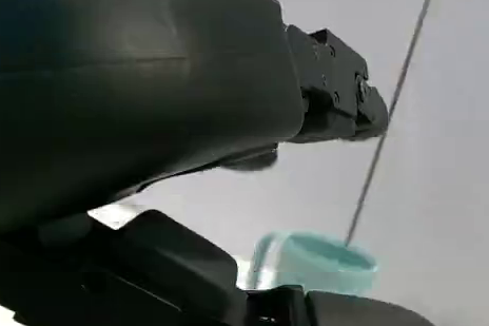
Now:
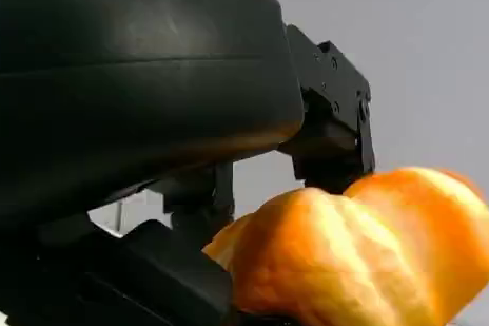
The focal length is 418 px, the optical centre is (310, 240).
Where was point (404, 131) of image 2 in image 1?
out of view
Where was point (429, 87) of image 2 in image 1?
out of view
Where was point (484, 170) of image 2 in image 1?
out of view
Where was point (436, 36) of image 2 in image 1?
out of view
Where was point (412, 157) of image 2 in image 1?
out of view
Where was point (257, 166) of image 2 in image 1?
[483, 254]
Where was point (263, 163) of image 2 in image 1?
out of view
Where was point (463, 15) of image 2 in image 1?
out of view
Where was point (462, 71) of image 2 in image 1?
out of view
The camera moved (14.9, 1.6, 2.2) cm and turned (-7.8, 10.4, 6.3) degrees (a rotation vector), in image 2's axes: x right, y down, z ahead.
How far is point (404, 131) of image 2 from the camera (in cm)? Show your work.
In image 1: out of view, so can't triangulate
Estimated depth ≈ 38.6 cm
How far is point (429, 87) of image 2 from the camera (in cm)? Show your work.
In image 1: out of view, so can't triangulate
Estimated depth ≈ 36.8 cm
